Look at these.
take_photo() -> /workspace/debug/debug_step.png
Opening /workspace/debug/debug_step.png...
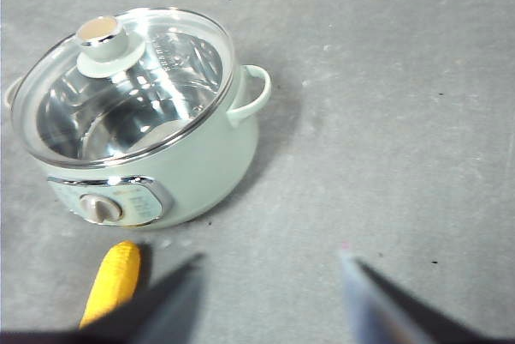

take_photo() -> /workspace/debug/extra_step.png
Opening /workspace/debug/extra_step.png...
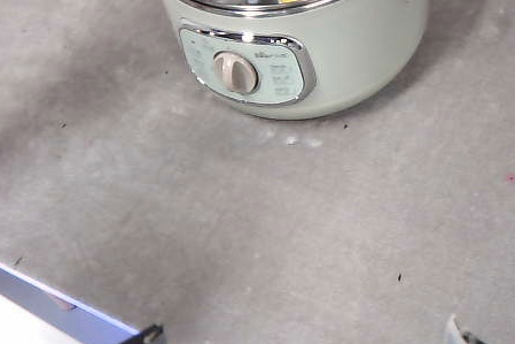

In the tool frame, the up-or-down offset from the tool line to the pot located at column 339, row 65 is 49 millimeters up.
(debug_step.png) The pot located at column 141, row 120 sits 415 millimeters from the gripper's fingertips.
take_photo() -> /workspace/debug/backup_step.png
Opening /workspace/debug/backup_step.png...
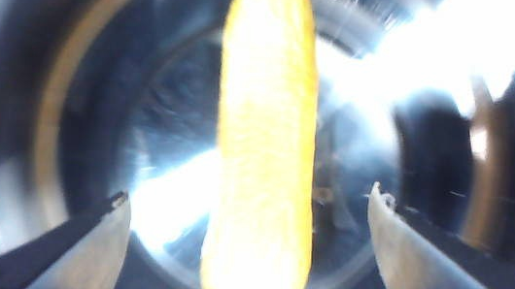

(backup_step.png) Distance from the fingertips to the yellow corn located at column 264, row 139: 40 millimeters.
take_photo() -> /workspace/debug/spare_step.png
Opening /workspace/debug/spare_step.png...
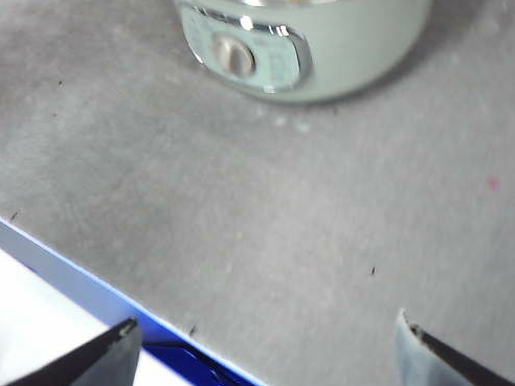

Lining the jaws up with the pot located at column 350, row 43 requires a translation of 61 millimeters right and 81 millimeters up.
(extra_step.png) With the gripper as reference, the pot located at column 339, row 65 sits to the right.
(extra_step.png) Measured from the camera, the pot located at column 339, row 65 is 427 millimeters away.
